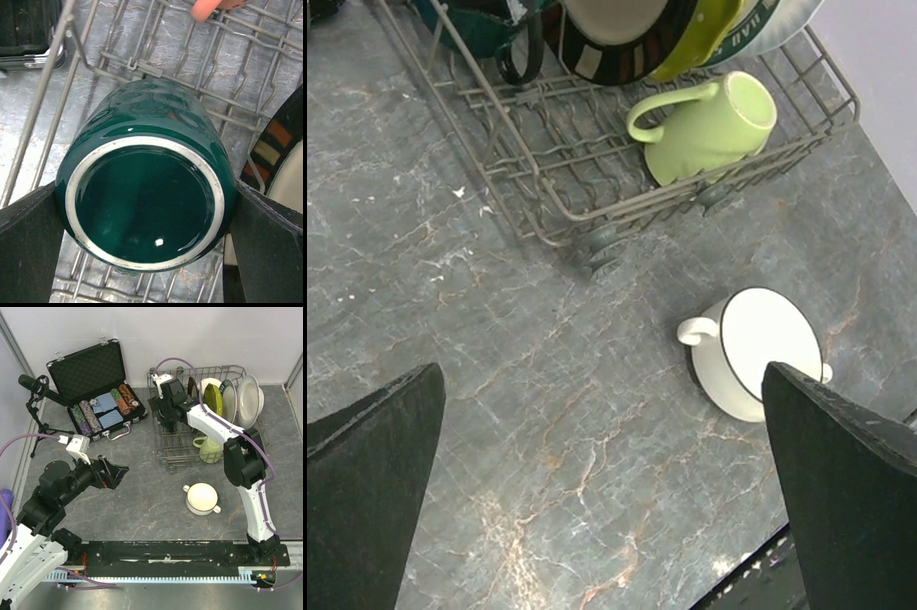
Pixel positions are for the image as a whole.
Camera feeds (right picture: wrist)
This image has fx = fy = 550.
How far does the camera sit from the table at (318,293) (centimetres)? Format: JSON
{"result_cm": 34.8}
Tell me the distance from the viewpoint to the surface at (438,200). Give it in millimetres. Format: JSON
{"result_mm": 413}
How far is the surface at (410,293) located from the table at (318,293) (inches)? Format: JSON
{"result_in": 2.2}
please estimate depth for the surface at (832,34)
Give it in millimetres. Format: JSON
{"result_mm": 802}
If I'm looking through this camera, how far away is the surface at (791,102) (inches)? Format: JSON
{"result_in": 26.8}
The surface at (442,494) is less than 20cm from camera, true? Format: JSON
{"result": false}
